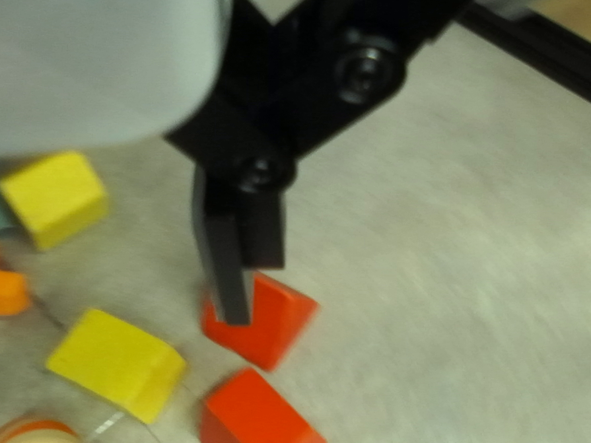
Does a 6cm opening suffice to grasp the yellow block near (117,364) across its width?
Yes
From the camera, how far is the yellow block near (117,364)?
About 29cm
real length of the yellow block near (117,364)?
About 5cm
